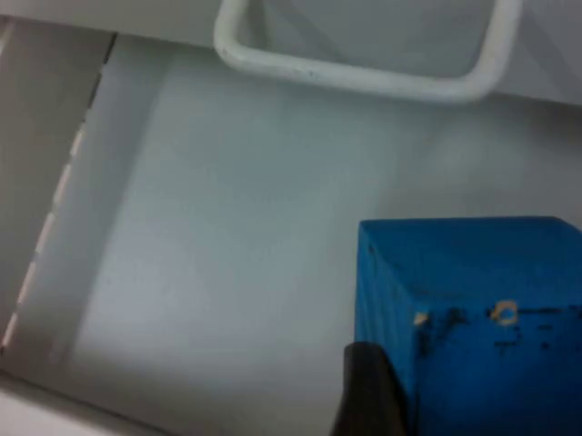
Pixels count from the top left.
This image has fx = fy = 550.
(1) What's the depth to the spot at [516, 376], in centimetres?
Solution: I'd estimate 9.8 centimetres.
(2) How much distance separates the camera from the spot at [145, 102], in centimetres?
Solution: Maybe 26.3 centimetres.
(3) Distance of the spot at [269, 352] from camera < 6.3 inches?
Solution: No.
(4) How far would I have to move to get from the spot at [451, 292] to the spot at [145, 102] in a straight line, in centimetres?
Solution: Approximately 20.3 centimetres.
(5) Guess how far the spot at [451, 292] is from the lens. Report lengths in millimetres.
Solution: About 101 millimetres.
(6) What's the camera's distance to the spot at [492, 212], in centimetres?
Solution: The spot at [492, 212] sits about 22.0 centimetres away.
